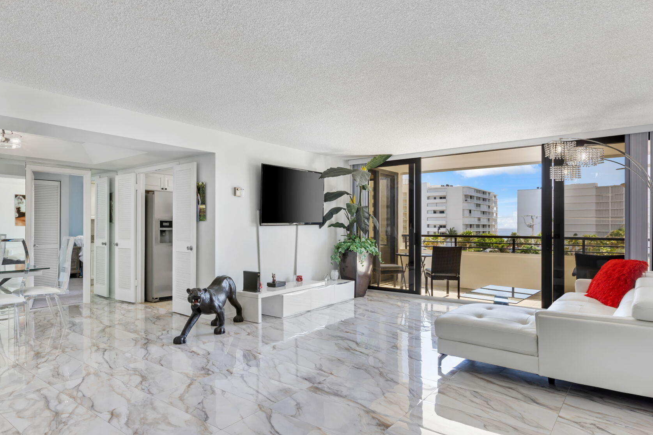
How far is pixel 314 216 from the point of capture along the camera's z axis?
619 centimetres

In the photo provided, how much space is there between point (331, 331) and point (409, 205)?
2881 millimetres

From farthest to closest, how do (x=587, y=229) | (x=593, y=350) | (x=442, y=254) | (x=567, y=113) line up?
(x=442, y=254) > (x=587, y=229) > (x=567, y=113) > (x=593, y=350)

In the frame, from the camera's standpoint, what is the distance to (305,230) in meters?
6.30

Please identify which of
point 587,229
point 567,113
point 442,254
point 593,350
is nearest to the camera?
point 593,350

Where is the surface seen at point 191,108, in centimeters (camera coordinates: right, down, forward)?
(-133, -107, 396)

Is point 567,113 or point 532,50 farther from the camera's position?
point 567,113

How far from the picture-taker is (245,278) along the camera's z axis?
4943 mm

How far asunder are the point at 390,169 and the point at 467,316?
3.75 metres

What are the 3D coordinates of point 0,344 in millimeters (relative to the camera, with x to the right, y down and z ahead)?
(-3106, 1211, 3726)

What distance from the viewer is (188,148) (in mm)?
4638

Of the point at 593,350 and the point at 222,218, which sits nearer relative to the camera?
the point at 593,350

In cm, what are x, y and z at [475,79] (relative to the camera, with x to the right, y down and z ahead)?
(115, -107, 330)

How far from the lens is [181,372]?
10.0ft

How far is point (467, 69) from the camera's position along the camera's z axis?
3.09m

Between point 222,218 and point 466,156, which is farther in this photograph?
point 466,156

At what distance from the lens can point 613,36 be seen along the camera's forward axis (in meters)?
2.62

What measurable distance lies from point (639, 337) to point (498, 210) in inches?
219

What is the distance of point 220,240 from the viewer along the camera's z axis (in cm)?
495

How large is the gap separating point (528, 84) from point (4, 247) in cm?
503

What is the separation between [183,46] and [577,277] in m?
5.07

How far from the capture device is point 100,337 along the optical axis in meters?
3.99

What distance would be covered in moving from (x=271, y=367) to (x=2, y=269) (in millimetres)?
2975
